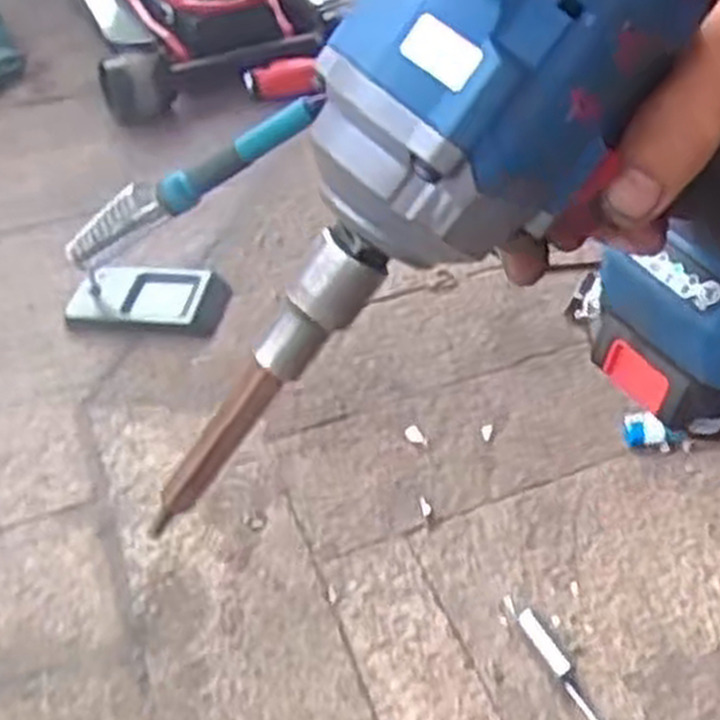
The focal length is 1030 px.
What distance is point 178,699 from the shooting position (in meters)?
0.534

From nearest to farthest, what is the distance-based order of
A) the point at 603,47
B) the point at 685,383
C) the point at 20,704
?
the point at 603,47, the point at 685,383, the point at 20,704

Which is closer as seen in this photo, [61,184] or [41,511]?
[41,511]

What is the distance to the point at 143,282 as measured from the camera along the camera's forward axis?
0.757 m

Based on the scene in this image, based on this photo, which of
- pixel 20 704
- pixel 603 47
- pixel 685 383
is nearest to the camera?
pixel 603 47

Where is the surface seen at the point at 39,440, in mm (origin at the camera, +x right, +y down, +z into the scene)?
(-199, 50, 665)

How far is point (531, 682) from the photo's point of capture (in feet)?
1.736

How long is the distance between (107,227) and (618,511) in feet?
1.259

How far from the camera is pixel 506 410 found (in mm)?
670

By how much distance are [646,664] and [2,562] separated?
359mm

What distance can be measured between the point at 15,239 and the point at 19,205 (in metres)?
0.043

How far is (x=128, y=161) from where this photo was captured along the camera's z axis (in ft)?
2.905

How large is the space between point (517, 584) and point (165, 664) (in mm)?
192

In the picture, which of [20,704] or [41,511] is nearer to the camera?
[20,704]

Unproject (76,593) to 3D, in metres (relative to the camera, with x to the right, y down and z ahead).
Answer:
(-0.154, 0.127, 0.582)

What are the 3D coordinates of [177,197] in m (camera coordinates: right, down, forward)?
(-0.118, -0.106, 0.676)

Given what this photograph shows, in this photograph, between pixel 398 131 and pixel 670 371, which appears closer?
pixel 398 131

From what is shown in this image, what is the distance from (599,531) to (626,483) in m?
0.041

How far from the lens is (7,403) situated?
2.260ft

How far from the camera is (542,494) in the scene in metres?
0.616

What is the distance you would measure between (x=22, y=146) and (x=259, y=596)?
49.9 cm

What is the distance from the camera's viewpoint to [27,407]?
684 millimetres

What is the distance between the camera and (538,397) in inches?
26.81
